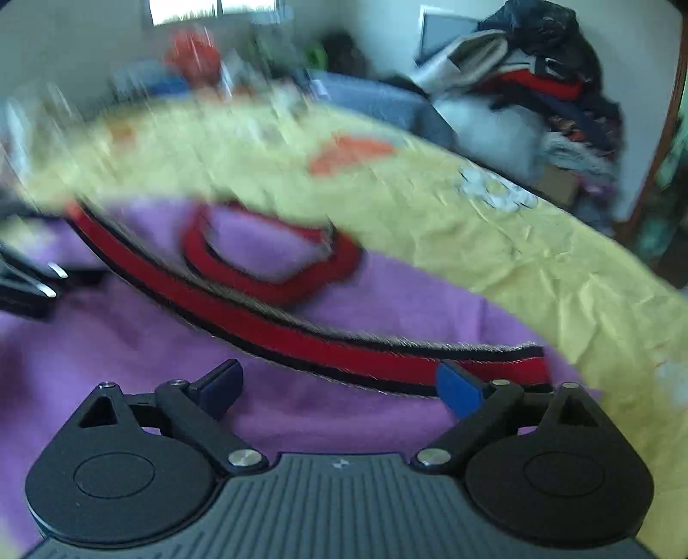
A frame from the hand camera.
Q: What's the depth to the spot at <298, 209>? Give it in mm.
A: 293
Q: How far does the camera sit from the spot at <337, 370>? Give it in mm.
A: 162
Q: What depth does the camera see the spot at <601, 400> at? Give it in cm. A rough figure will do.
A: 15
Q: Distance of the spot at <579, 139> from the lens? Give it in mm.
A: 1122
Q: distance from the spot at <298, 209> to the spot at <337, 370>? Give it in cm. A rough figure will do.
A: 18
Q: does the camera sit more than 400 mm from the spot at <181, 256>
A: No
